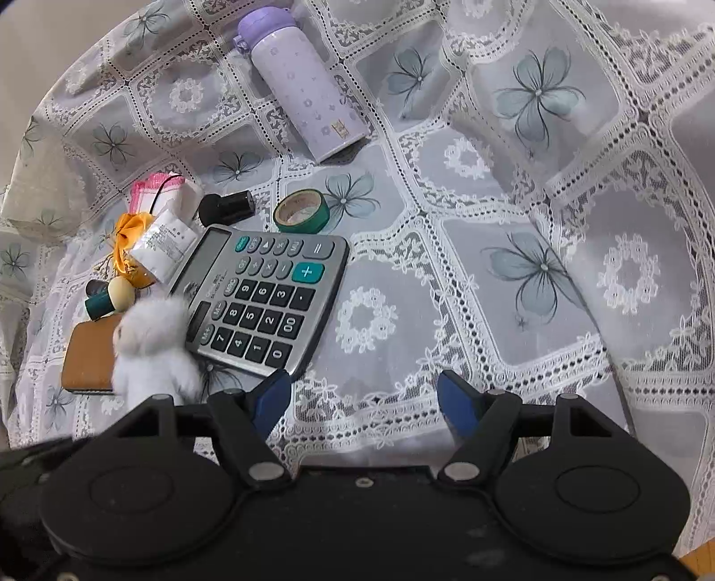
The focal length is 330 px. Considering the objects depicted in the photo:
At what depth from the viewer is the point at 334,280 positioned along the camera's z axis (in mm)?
228

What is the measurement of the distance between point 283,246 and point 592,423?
0.769 ft

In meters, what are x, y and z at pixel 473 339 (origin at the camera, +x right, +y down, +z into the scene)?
(0.058, 0.024, 0.177)

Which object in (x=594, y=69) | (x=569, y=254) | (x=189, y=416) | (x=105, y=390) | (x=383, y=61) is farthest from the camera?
(x=383, y=61)

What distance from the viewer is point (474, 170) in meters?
0.263

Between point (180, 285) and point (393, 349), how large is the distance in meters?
0.191

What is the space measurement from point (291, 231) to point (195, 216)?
0.160 meters

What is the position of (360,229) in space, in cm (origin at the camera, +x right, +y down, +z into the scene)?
(-0.5, -5.1, 25.4)

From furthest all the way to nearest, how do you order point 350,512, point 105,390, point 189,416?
point 105,390 > point 189,416 > point 350,512

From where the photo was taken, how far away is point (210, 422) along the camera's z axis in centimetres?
8.2

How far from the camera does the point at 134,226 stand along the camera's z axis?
0.288 m

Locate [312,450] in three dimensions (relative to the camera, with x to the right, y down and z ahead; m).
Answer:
(-0.030, 0.084, 0.168)

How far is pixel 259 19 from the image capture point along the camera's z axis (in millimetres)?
239

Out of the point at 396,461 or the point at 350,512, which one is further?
the point at 396,461

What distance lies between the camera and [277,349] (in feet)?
0.678

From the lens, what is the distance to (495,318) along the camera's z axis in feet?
0.588

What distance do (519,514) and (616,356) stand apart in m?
0.151

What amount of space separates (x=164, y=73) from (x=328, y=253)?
316 millimetres

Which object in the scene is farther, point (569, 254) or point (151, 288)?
point (151, 288)

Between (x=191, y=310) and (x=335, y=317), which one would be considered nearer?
(x=335, y=317)

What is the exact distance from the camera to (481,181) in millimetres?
257

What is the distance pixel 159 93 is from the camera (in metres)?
0.288

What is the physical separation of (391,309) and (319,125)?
20.4cm
